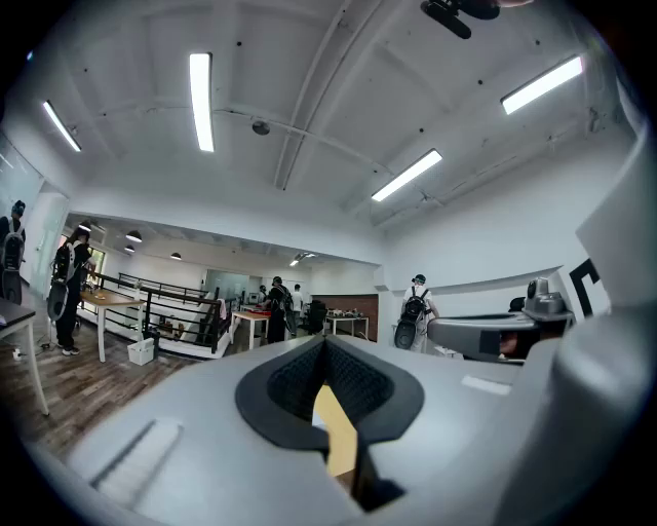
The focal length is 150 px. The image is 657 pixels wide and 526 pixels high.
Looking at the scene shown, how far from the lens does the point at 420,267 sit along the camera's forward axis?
3102 millimetres

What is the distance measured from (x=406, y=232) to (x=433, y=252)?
3.026ft

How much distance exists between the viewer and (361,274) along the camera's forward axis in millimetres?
5083

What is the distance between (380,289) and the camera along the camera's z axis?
12.812 feet

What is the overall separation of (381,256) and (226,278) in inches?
243.77

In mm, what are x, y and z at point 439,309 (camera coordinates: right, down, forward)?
(2326, 999, 2624)

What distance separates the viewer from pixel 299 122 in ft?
5.877

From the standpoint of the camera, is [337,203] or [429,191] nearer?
[429,191]

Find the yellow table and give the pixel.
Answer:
(337,428)

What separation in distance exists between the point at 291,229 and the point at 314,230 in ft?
1.709

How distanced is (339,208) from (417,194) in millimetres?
1838

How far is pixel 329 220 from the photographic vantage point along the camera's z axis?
11.580ft

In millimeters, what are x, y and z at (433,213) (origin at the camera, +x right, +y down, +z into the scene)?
(2426, -1051, 2949)

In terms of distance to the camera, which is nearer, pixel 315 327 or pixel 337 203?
pixel 337 203

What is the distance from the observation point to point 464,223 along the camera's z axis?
7.636 ft

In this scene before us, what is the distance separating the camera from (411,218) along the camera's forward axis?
137.80 inches

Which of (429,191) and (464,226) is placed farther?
(429,191)

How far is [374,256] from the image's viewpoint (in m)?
3.848
